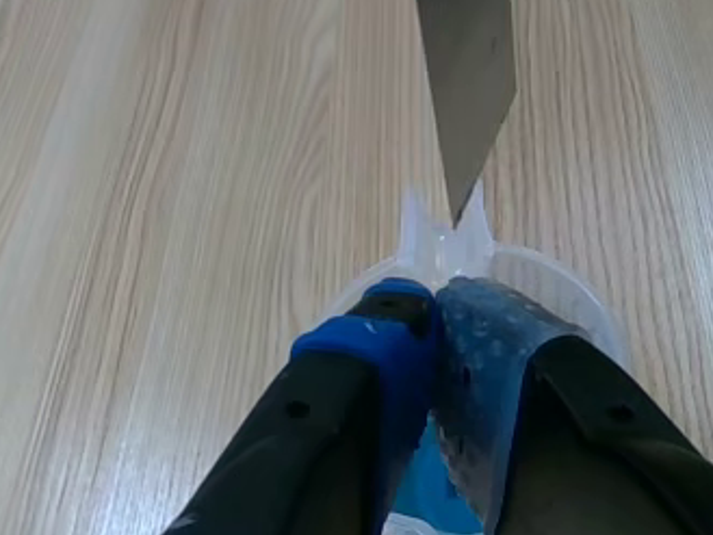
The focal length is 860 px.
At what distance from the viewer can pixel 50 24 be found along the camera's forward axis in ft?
1.91

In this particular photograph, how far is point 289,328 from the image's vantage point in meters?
0.37

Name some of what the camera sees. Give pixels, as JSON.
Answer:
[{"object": "partly hidden blue beaker", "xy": [555, 278]}]

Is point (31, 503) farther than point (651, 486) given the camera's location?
Yes

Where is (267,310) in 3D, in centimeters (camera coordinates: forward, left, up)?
(38.4, 4.0, -2.0)

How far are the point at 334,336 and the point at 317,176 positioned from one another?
1.088ft

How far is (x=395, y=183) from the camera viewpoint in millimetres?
414

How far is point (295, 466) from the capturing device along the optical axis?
0.08 metres

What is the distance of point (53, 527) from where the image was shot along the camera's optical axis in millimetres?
338

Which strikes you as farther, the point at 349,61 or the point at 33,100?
the point at 33,100

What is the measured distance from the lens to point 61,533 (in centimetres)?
33.5

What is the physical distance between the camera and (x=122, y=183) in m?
0.46

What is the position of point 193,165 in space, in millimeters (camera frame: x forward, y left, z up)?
(457, 86, 54)

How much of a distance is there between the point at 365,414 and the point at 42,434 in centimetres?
31.4

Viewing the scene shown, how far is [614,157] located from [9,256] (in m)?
0.31

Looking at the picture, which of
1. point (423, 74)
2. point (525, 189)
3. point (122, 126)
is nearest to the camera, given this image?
point (525, 189)

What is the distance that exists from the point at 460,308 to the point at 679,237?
0.869 ft

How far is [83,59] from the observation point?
547mm
